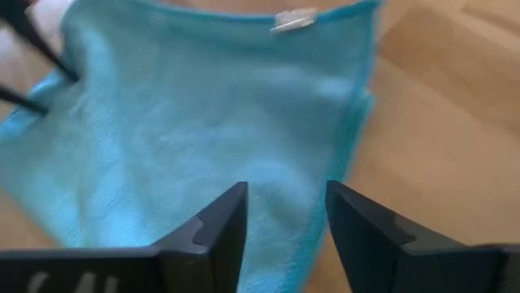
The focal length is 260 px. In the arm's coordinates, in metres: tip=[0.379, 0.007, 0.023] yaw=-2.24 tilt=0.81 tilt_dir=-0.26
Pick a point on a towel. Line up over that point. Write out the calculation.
Towel: at (196, 122)
Where the gripper would land: (307, 203)
Offset right in the picture ≈ -0.070 m
Offset up in the picture ≈ 0.057 m
Picture right, in the arm's axes = (cos(yaw), sin(yaw)) = (cos(-2.24), sin(-2.24)) = (-0.620, -0.784)
Picture up, in the arm's axes = (-sin(yaw), cos(yaw)) = (0.784, -0.620)
Move = offset right × picture right + offset up × picture up = -0.070 × (-0.620, -0.784) + 0.057 × (0.784, -0.620) = (0.088, 0.020) m
New position = tip + move = (0.379, 0.007) + (0.088, 0.020) = (0.467, 0.027) m
Distance to move = √(0.088² + 0.020²) = 0.090 m
Lined up before moving (within 0.02 m)? 0.090 ≥ 0.02, so no
